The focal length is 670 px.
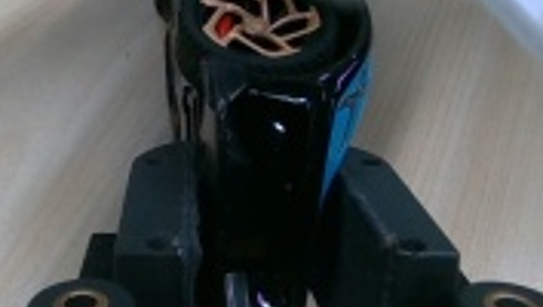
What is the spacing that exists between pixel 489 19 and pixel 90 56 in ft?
0.395

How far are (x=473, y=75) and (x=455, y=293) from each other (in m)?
0.129

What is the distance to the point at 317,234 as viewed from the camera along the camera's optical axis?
9.5 centimetres

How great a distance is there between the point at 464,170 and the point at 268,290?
93mm

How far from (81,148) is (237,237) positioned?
81mm

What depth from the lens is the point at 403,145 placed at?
170mm

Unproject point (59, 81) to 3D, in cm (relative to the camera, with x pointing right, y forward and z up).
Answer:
(-5.6, 17.0, 1.9)

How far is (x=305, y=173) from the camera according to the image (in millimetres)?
85

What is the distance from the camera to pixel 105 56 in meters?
0.178

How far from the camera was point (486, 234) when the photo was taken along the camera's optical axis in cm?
15.6

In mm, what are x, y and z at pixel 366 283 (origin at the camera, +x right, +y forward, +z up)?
(11, 79, -15)

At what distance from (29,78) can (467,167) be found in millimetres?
113

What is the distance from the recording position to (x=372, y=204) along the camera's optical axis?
3.26 inches

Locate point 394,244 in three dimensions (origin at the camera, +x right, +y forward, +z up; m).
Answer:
(0.013, 0.074, -0.010)

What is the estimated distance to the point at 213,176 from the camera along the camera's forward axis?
8.6cm

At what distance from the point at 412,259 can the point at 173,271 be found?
0.084 ft

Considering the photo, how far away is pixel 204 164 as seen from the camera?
89mm

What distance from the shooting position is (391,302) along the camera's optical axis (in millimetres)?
74
